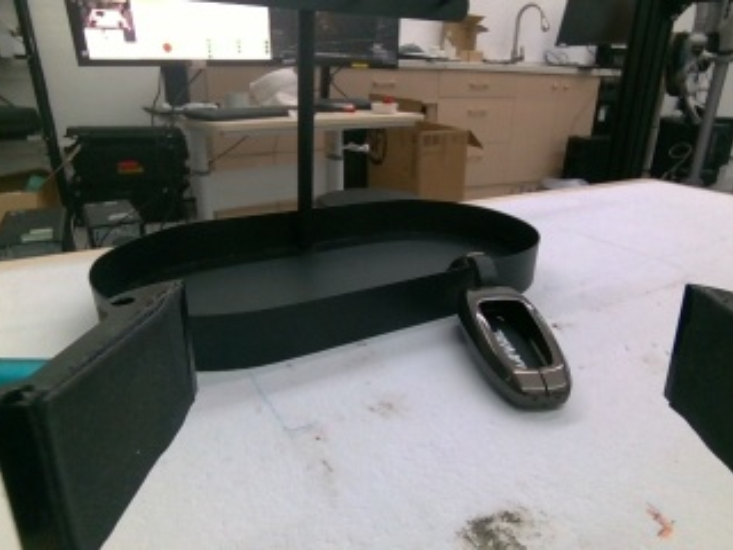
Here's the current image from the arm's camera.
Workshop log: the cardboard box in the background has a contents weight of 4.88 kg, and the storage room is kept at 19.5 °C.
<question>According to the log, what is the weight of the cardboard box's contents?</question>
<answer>The cardboard box's contents weigh 4.88 kg.</answer>
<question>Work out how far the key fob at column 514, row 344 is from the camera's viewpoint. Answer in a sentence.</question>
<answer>From where the picture was taken, the key fob at column 514, row 344 is about 23.7 centimetres away.</answer>
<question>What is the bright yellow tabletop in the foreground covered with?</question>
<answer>The tabletop in the foreground is not yellow; it is white with some dark smudges.</answer>
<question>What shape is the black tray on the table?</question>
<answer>An elongated oval</answer>
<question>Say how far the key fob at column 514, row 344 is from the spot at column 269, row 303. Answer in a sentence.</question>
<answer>distance from the key fob at column 514, row 344 to the spot at column 269, row 303 is roughly 14.6 centimetres</answer>
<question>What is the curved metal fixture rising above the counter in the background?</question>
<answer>A faucet</answer>
